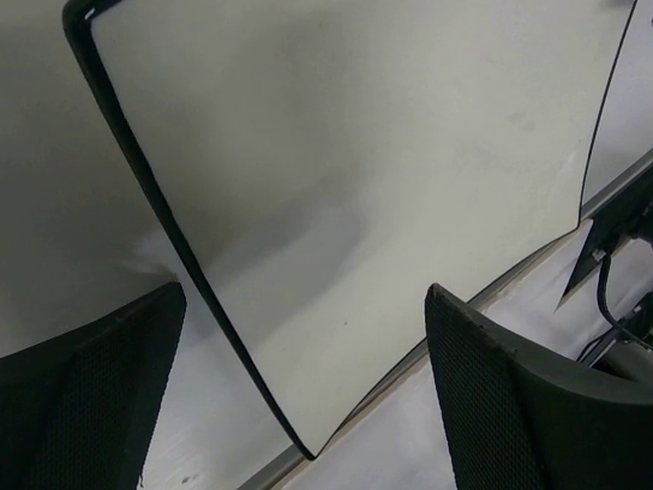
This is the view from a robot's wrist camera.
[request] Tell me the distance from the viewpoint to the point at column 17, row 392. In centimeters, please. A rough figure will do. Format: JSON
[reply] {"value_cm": 7}
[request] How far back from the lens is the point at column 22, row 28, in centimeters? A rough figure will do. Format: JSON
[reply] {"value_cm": 9}
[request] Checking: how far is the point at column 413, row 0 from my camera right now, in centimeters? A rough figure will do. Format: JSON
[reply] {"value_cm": 15}
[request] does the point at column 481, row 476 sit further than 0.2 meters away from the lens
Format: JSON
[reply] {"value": false}
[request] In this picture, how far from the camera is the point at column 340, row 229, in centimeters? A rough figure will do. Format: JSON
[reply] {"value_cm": 18}
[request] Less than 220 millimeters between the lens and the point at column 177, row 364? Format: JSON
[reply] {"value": true}
